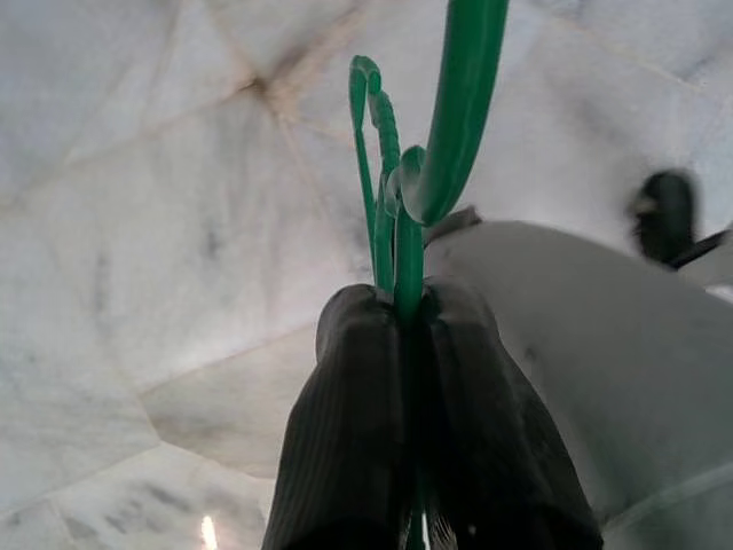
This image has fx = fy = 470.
<question>If you measured straight from the spot at pixel (158, 213) to the spot at pixel (84, 457) with a ruler, what would you get?</question>
<answer>38cm</answer>
<question>what is distance of the spot at pixel (84, 457) to the camera</question>
<answer>68cm</answer>
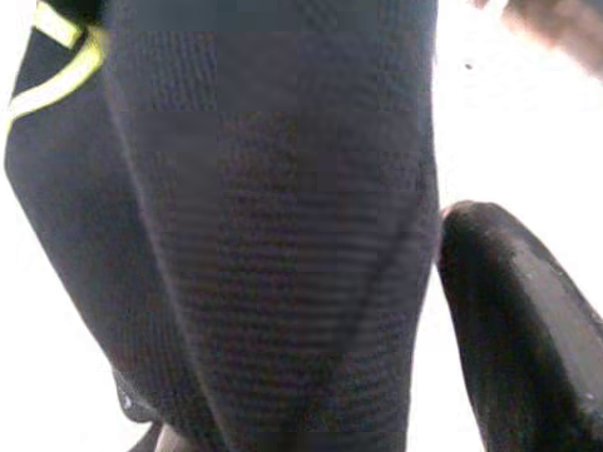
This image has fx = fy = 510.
<question>If you measured straight from the spot at pixel (26, 435) to the spot at pixel (207, 438) with a ruler, what would you get?</question>
<answer>70cm</answer>
<question>what is distance of the spot at pixel (36, 422) to the camera</question>
<answer>64cm</answer>
